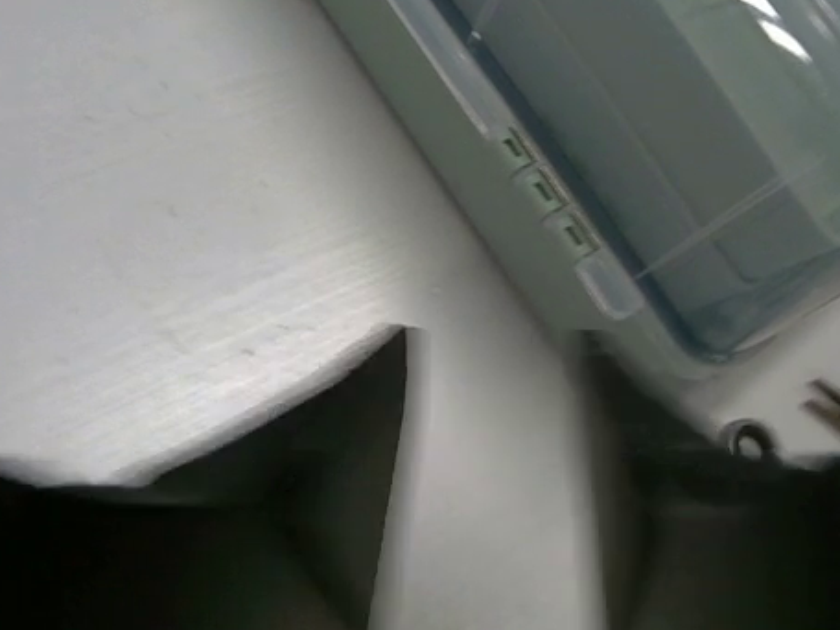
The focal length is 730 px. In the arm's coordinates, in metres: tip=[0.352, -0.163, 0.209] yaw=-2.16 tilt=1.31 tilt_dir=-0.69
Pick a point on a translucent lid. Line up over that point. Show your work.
Translucent lid: at (783, 34)
Going straight down, the gripper lands at: (360, 465)
Gap right in the picture: about 0.080 m
Gap up in the picture: about 0.094 m
Picture right, in the arm's axes = (cos(yaw), sin(yaw)) = (cos(-2.16), sin(-2.16)) = (-0.556, -0.831)
Picture up, in the arm's axes = (-sin(yaw), cos(yaw)) = (0.831, -0.556)
Move = gap right * picture right + gap up * picture up = 0.080 * (-0.556, -0.831) + 0.094 * (0.831, -0.556) = (0.034, -0.119) m
New position = tip + move = (0.352, -0.163) + (0.034, -0.119) = (0.386, -0.282) m
Distance to move = sqrt(0.034^2 + (-0.119)^2) = 0.124 m
Already lined up (within 0.02 m)? 0.124 >= 0.02, so no
